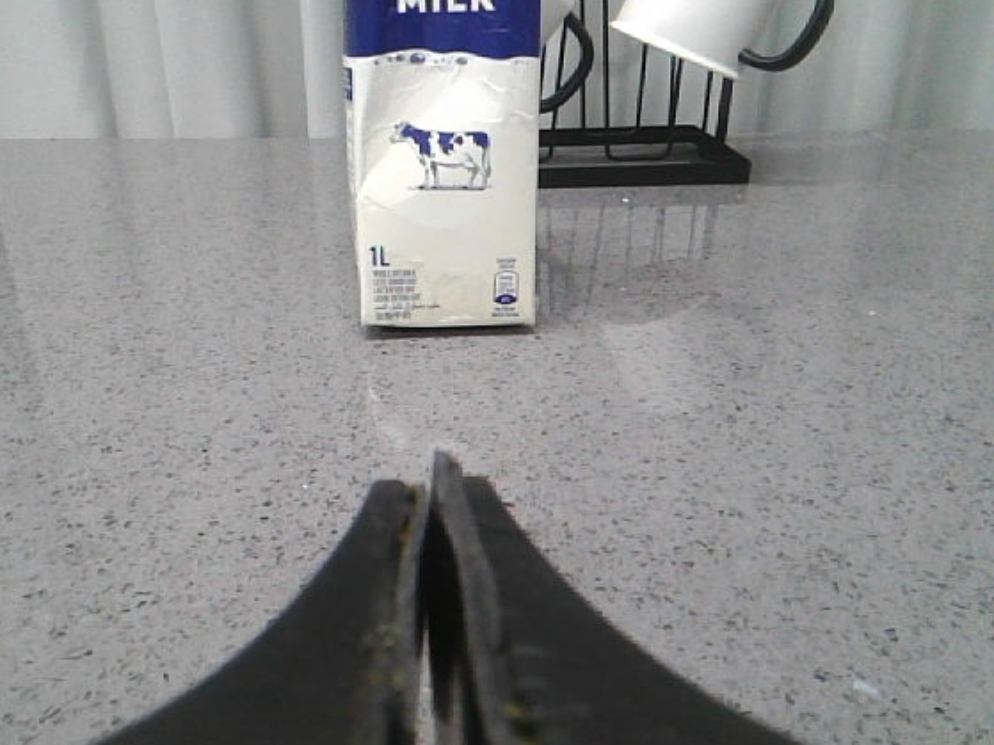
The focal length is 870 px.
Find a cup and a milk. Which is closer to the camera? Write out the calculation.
Cup: at (699, 4), depth ≈ 51.6 cm
Milk: at (443, 22), depth ≈ 32.2 cm
Compare the depths: 32.2 < 51.6
Closer: milk
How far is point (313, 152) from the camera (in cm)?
70.7
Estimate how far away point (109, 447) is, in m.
0.298
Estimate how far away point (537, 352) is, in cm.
35.7
